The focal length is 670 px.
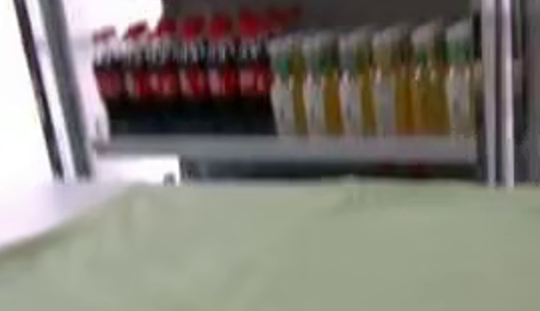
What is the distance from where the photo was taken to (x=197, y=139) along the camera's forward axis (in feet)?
3.484

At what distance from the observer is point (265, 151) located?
99.8cm

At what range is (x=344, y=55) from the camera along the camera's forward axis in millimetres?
928

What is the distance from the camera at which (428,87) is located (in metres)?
0.877

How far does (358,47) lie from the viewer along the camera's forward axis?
92.6cm

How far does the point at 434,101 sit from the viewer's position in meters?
0.877

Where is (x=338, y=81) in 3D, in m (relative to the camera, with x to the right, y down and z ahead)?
(0.096, -0.103, 0.936)

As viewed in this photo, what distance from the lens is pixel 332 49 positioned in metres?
0.957

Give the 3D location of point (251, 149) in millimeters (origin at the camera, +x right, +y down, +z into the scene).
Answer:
(-22, -8, 1009)

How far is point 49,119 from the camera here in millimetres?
1597

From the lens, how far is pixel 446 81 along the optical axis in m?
0.861
